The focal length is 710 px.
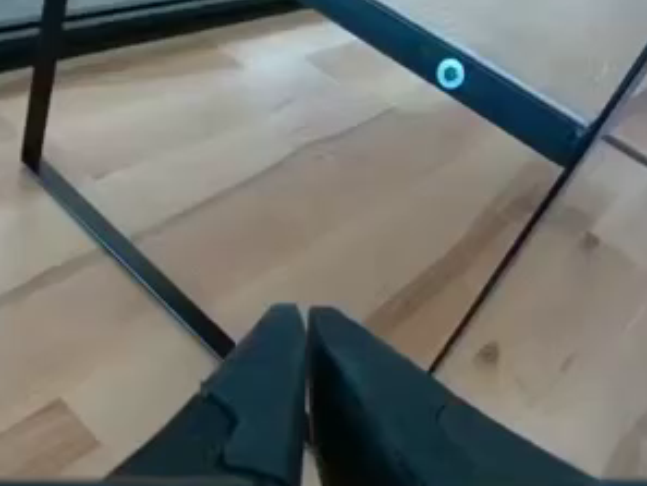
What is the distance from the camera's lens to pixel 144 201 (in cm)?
33.7

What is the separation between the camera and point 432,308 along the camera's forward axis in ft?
1.124

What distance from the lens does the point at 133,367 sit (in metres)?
0.259

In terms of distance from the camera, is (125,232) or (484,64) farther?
(125,232)

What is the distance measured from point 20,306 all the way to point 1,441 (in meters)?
0.060

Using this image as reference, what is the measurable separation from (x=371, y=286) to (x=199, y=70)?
0.197 m

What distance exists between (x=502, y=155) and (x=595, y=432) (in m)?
0.213

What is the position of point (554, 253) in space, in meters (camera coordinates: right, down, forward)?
(0.128, 0.006, 0.413)

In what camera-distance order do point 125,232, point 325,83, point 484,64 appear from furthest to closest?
point 325,83, point 125,232, point 484,64

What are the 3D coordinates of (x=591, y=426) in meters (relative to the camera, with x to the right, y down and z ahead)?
(0.113, 0.078, 0.318)

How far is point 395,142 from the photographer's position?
449 mm

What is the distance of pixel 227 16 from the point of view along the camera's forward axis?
0.510 meters

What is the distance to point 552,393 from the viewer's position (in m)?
0.326

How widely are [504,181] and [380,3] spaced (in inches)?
10.05

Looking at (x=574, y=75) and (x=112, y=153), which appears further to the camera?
(x=112, y=153)

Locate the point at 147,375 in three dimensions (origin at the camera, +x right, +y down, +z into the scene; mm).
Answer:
(-66, 49, 258)

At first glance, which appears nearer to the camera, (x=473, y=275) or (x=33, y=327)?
(x=33, y=327)

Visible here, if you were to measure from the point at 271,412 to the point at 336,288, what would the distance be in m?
0.263

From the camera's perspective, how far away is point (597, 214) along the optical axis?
45.8 cm

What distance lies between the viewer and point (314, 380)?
3.55 inches

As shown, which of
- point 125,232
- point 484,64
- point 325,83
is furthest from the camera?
point 325,83

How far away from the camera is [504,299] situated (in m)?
0.367

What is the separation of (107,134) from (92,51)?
3.66 inches
